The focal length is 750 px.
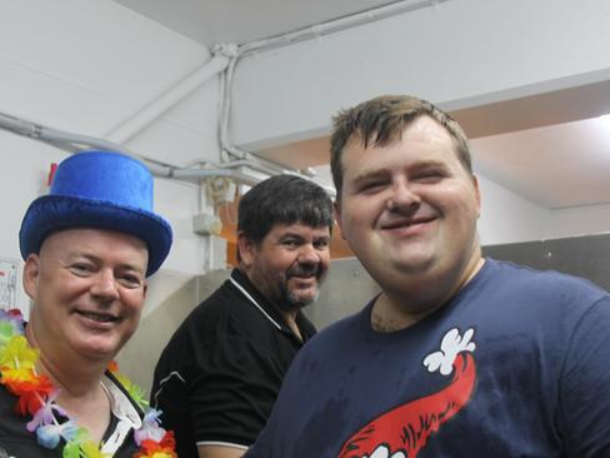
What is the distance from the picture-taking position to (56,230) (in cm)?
125

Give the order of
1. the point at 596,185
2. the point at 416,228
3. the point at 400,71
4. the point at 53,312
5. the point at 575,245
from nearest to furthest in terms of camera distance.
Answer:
the point at 416,228 → the point at 53,312 → the point at 575,245 → the point at 400,71 → the point at 596,185

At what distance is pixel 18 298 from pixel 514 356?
6.31 feet

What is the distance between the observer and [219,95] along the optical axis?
335 cm

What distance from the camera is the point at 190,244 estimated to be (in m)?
3.12

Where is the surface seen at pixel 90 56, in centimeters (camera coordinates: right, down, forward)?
(-80, -64, 277)

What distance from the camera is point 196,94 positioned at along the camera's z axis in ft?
10.6

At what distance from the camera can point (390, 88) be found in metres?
2.94

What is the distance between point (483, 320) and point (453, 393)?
101 millimetres

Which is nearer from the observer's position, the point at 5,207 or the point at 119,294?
the point at 119,294

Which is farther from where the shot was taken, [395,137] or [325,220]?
[325,220]

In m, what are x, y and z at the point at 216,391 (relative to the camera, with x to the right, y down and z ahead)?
(-0.18, 0.33, 1.54)

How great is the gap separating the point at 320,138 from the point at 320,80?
25 cm

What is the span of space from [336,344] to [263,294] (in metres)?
0.69

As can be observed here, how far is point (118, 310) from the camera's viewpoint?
1229mm

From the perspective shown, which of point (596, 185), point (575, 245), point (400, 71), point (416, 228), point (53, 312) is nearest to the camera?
point (416, 228)

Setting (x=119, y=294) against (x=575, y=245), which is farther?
(x=575, y=245)

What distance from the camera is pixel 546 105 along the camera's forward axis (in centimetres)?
272

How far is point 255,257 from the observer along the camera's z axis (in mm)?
1858

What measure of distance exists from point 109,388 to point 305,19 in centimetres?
214

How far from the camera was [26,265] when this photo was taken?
4.20 feet

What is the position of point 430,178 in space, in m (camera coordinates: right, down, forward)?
(0.17, -0.07, 1.00)

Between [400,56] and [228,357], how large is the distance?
5.74ft
